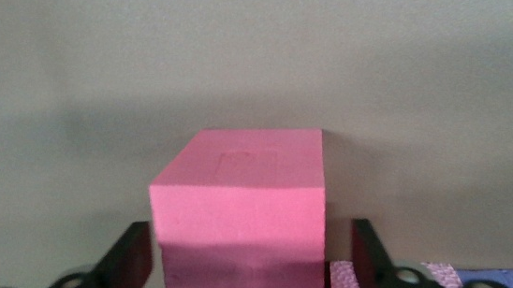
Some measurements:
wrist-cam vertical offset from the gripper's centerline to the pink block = Up 3.0 cm.
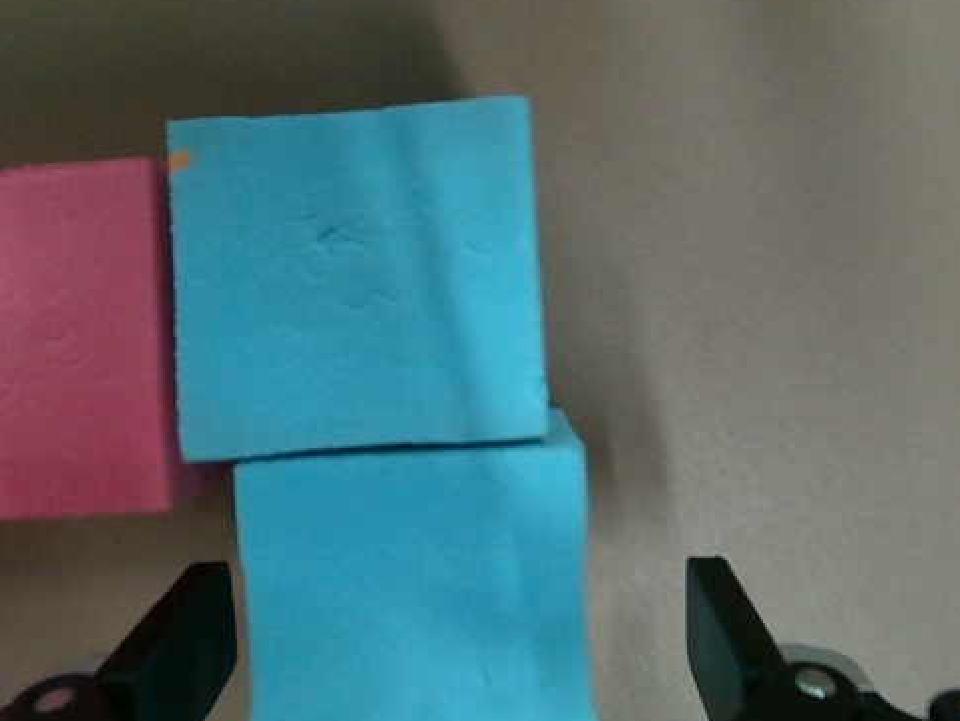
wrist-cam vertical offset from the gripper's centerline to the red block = Up 5.0 cm.
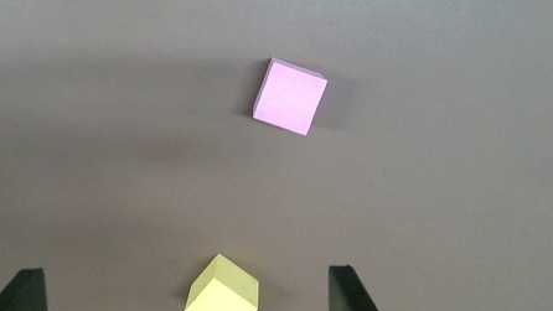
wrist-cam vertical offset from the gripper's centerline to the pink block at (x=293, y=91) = Up 3.0 cm.
